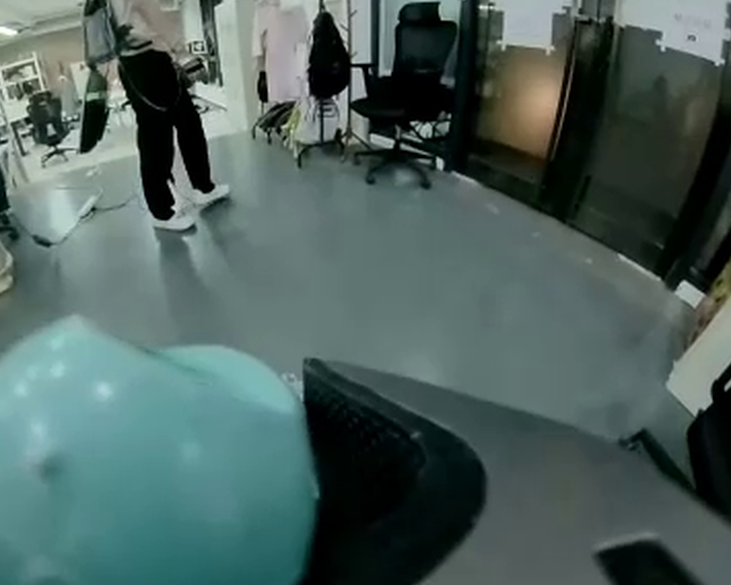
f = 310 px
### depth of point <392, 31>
approx. 2.06m

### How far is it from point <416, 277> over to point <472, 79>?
approx. 1.56m

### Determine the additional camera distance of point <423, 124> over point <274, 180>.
approx. 0.37m

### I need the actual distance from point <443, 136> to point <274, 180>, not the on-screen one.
approx. 1.39m

